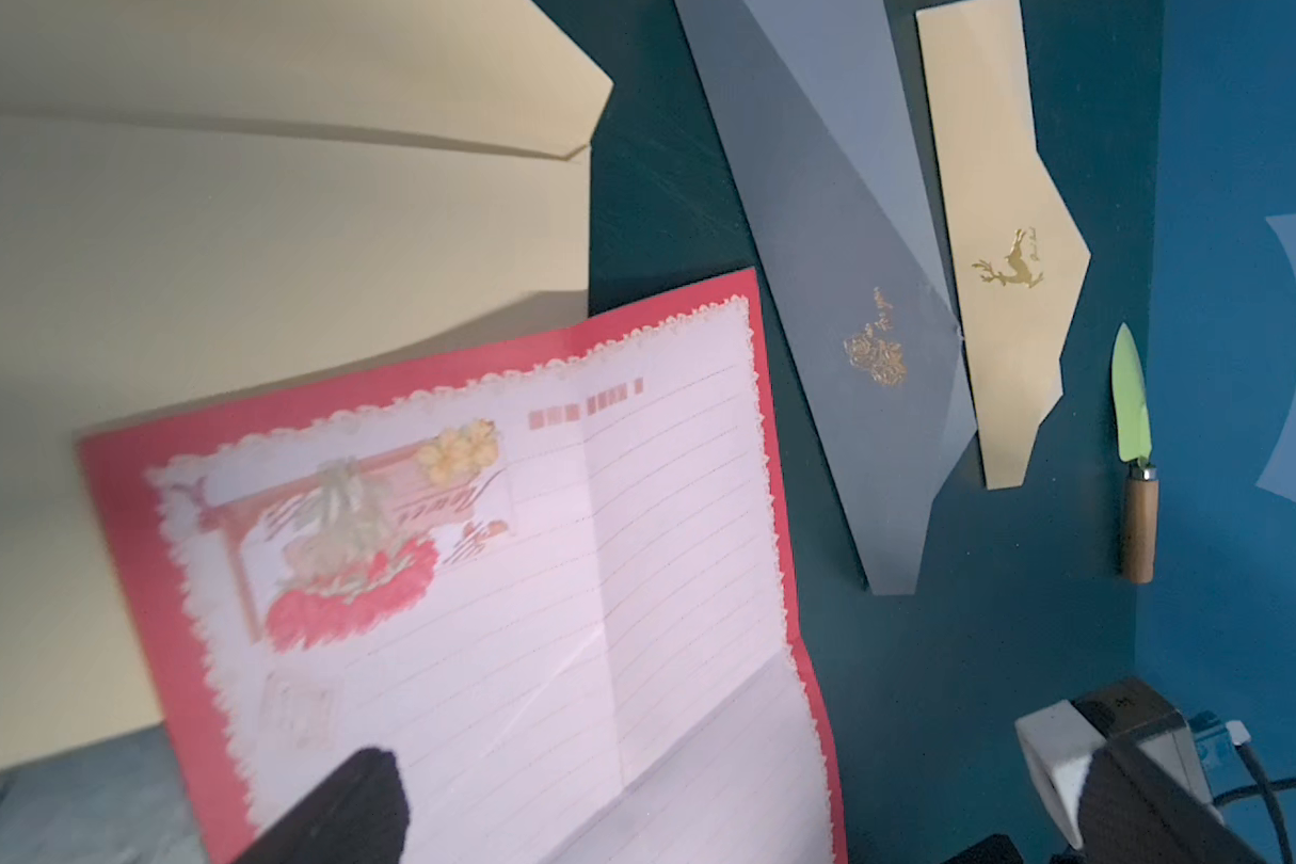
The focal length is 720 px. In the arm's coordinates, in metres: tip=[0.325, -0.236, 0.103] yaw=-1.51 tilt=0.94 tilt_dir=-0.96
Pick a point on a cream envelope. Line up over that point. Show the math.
Cream envelope: pixel (160, 122)
Spot straight below the gripper: (428, 583)
Gap right in the picture ≈ -0.043 m
Gap up in the picture ≈ 0.083 m
Picture right, in the arm's axes = (cos(yaw), sin(yaw)) = (cos(-1.51), sin(-1.51)) = (0.061, -0.998)
Picture up, in the arm's axes = (-sin(yaw), cos(yaw)) = (0.998, 0.061)
Move = gap right × picture right + gap up × picture up = -0.043 × (0.061, -0.998) + 0.083 × (0.998, 0.061) = (0.080, 0.048) m
Goal = tip + move = (0.325, -0.236) + (0.080, 0.048) = (0.405, -0.188) m
Distance to move = √(0.080² + 0.048²) = 0.093 m
Lined up before moving (within 0.02 m)? 0.093 ≥ 0.02, so no
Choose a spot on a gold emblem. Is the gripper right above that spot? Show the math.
Gold emblem: pixel (878, 353)
Spot straight below the gripper: (428, 583)
Gap right in the picture ≈ 0.131 m
Gap up in the picture ≈ 0.041 m
Picture right, in the arm's axes = (cos(yaw), sin(yaw)) = (cos(-1.51), sin(-1.51)) = (0.061, -0.998)
Picture up, in the arm's axes = (-sin(yaw), cos(yaw)) = (0.998, 0.061)
Move = gap right × picture right + gap up × picture up = 0.131 × (0.061, -0.998) + 0.041 × (0.998, 0.061) = (0.049, -0.128) m
Goal = tip + move = (0.325, -0.236) + (0.049, -0.128) = (0.374, -0.364) m
Distance to move = √(0.049² + (-0.128)²) = 0.137 m
Lined up (within 0.02 m)? 0.137 ≥ 0.02, so no
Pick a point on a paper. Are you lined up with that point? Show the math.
Paper: pixel (1021, 255)
Spot straight below the gripper: (428, 583)
Gap right in the picture ≈ 0.251 m
Gap up in the picture ≈ 0.077 m
Picture right, in the arm's axes = (cos(yaw), sin(yaw)) = (cos(-1.51), sin(-1.51)) = (0.061, -0.998)
Picture up, in the arm's axes = (-sin(yaw), cos(yaw)) = (0.998, 0.061)
Move = gap right × picture right + gap up × picture up = 0.251 × (0.061, -0.998) + 0.077 × (0.998, 0.061) = (0.092, -0.246) m
Goal = tip + move = (0.325, -0.236) + (0.092, -0.246) = (0.417, -0.482) m
Distance to move = √(0.092² + (-0.246)²) = 0.263 m
Lined up (within 0.02 m)? 0.263 ≥ 0.02, so no
